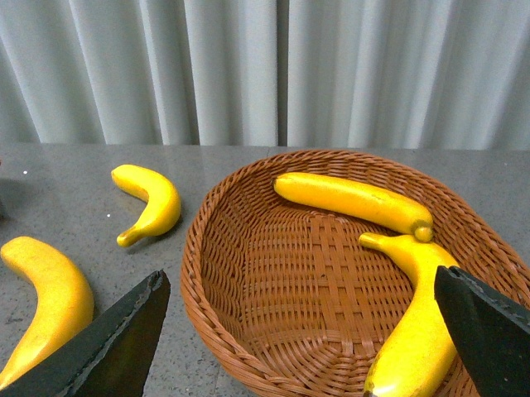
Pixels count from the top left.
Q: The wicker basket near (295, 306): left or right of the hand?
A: right
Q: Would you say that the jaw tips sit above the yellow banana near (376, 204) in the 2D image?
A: No
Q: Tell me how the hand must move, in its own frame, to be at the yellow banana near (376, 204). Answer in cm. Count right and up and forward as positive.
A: 10.7, -10.5, 22.2
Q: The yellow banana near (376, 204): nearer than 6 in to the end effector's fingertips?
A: No
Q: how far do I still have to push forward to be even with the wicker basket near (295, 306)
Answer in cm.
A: 11.8
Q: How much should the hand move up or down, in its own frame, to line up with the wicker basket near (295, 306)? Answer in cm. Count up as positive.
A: -14.3
